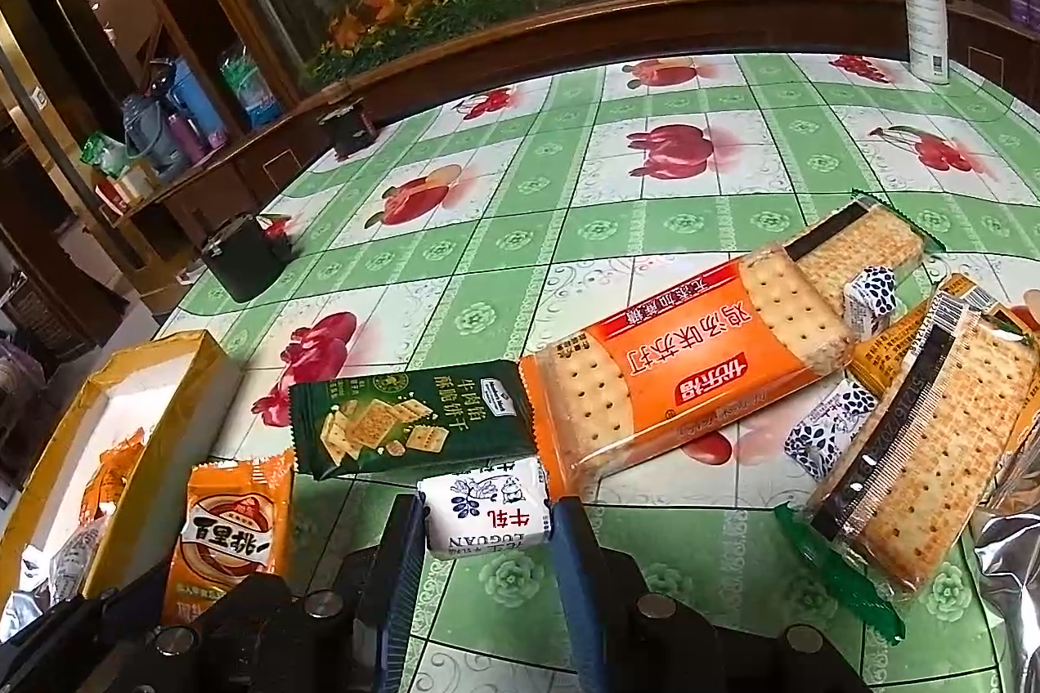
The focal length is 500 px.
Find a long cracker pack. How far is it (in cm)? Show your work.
Position in the image: (456, 417)
Endpoints: (293, 435), (529, 410)
Apparent size = sqrt((529 - 293)^2 + (435 - 410)^2) = 237 px
True size ≈ 9.0 cm
Depth = focal length * true size / apparent size = 500 * 9.0 / 237 = 19.0 cm
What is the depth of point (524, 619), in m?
0.149
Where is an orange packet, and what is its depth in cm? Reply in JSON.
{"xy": [238, 505], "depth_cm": 16.2}
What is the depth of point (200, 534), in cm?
15.4
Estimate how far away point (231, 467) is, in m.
0.170
